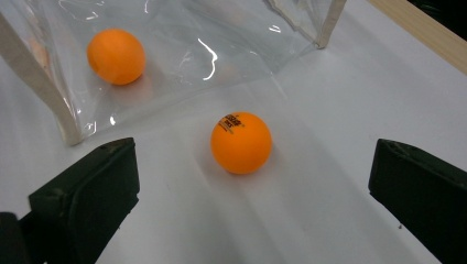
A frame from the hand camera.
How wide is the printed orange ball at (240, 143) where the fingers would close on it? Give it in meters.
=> 0.038 m
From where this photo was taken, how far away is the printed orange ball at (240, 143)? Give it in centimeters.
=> 14.0 cm
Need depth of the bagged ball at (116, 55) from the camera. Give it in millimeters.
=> 167 mm
